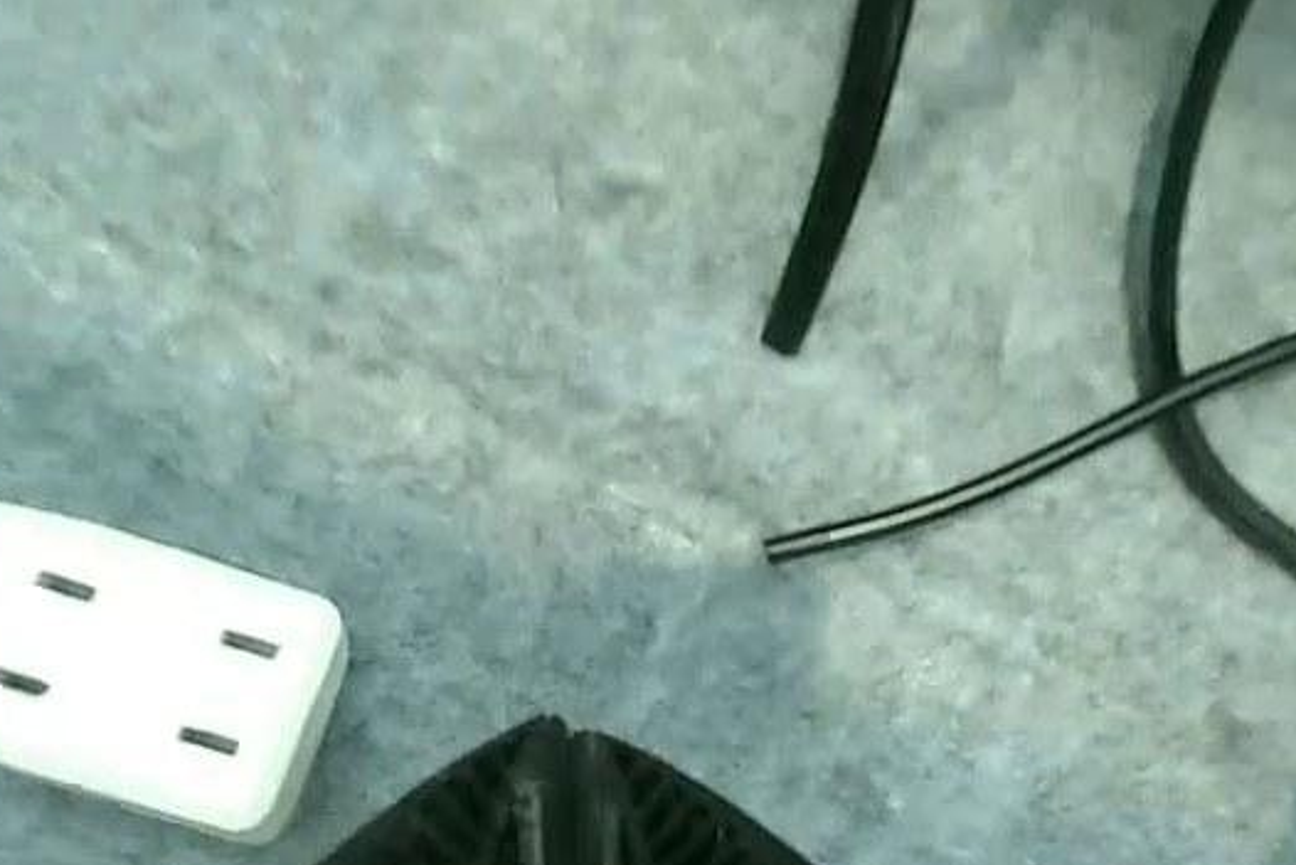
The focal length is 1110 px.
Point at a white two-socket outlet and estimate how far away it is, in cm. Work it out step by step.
Pixel: (94, 666)
Edge pixels: (47, 780), (125, 533)
Span in pixels = √((125 − 47)² + (780 − 533)²) = 259 px
Actual span ≈ 3.1 cm
Depth = focal length × actual span ÷ span in pixels = 1110 × 3.1 ÷ 259 = 13.3 cm
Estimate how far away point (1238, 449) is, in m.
0.142
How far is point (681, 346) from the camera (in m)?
0.136
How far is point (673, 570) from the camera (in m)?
0.147
